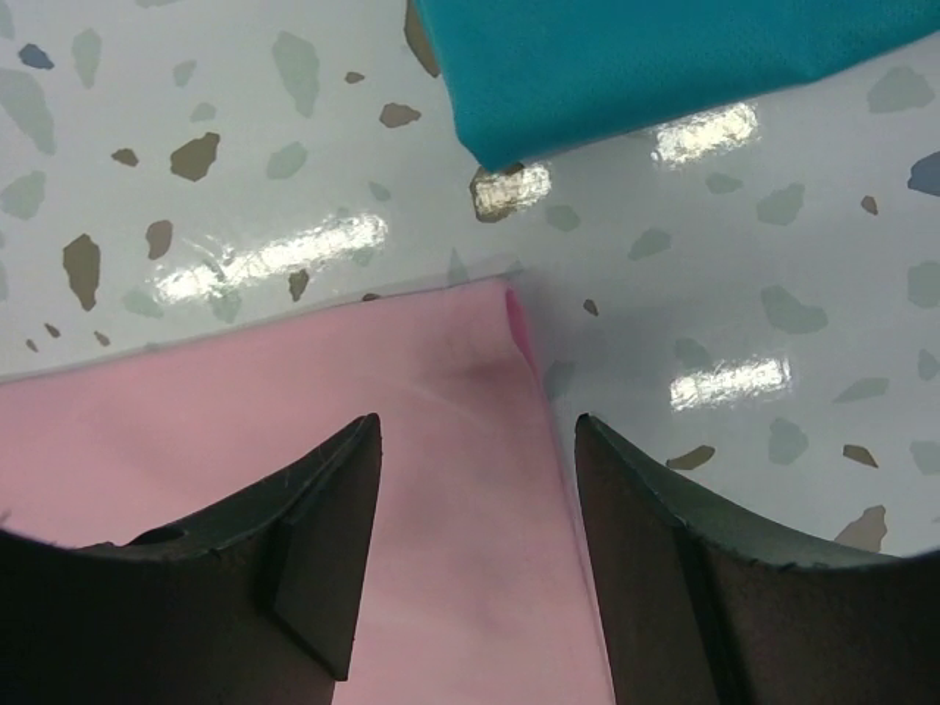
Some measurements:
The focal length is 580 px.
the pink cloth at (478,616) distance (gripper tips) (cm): 9
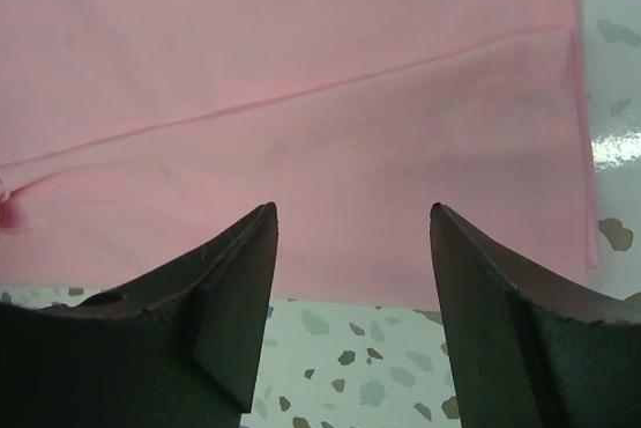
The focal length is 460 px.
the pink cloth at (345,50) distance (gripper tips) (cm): 11
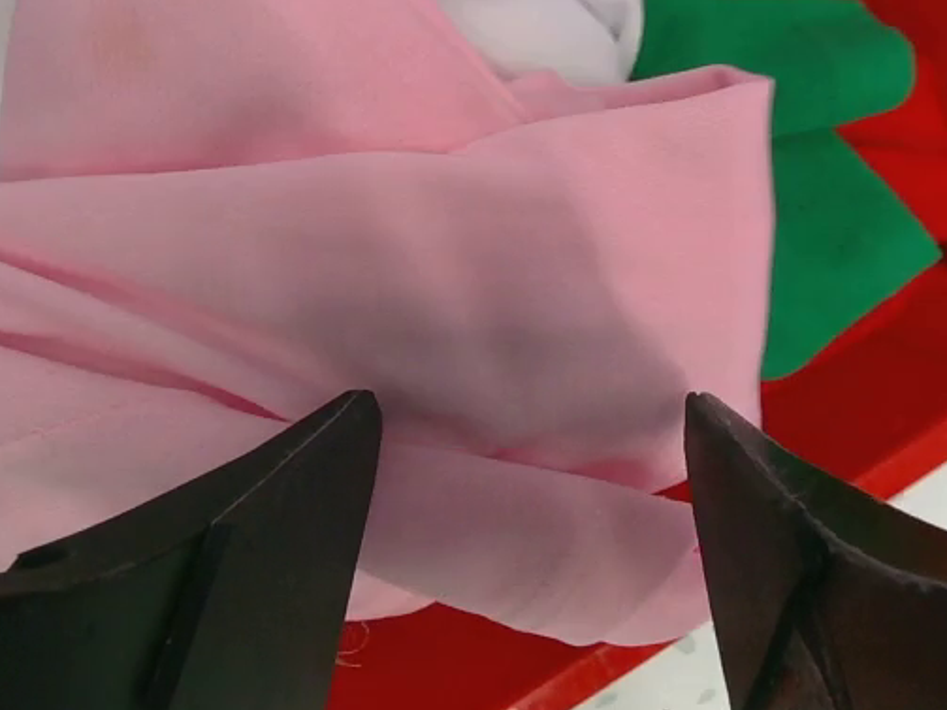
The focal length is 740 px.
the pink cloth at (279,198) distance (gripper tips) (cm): 6
